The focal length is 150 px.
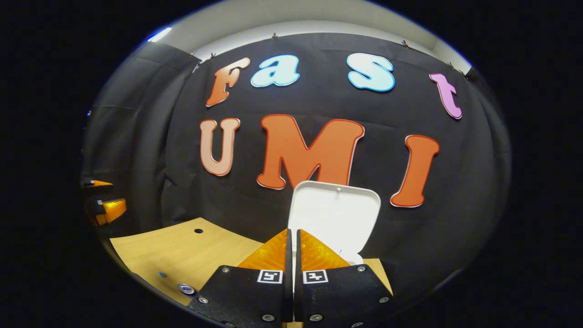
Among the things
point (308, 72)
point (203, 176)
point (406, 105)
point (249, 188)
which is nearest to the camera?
point (406, 105)

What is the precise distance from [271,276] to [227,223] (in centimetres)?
74.2

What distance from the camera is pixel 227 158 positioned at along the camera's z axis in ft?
1.857

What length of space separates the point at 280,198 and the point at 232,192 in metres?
0.239

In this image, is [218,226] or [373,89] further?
[218,226]

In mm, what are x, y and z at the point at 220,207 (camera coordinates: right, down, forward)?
(-372, 223, 654)

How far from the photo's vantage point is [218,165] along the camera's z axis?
23.34 inches

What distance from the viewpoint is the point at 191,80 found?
57.4cm

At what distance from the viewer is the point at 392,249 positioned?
0.412 metres

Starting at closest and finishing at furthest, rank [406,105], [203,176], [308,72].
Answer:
[406,105]
[308,72]
[203,176]

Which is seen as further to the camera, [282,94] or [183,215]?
[183,215]

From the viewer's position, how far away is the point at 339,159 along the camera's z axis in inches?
16.69

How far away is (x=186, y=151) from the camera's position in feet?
2.159

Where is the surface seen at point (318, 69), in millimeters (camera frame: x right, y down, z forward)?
(88, -401, 401)

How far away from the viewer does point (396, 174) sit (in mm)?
379

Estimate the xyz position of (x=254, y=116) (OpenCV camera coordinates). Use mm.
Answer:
(-142, -217, 495)

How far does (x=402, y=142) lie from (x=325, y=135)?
25.3 cm

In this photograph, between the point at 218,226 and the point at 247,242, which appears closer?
the point at 247,242

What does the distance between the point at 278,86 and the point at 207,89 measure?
0.452 metres

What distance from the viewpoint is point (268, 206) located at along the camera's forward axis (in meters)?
0.539

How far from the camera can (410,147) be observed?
1.139ft

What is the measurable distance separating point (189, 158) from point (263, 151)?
0.507 m

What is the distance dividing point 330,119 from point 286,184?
11.07 inches
